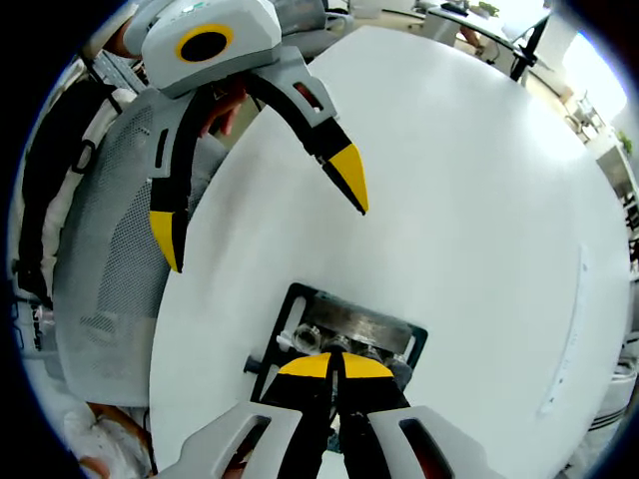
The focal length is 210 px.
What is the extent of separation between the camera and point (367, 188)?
217 millimetres

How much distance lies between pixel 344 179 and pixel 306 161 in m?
0.117

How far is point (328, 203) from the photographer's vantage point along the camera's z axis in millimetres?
217

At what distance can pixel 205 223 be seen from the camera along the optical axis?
225 mm

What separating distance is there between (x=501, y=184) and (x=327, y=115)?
253 millimetres

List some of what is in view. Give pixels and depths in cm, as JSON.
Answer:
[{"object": "vials", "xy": [312, 338], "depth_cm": 14.8}]

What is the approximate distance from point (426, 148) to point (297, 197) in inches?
6.78

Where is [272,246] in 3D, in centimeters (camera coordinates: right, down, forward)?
(-5.8, -0.7, 21.2)

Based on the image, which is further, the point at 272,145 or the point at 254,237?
the point at 272,145

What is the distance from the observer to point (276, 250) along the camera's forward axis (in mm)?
211

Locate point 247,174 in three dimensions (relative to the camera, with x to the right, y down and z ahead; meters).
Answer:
(-0.100, -0.097, 0.232)

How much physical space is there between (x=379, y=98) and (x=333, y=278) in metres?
0.265

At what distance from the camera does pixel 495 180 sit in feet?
0.683

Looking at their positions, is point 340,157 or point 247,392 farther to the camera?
point 247,392

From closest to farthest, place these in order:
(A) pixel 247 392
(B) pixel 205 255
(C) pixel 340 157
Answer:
(C) pixel 340 157
(A) pixel 247 392
(B) pixel 205 255

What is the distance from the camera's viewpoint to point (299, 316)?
7.66 inches

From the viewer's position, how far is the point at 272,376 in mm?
181

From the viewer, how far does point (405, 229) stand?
20.5 cm
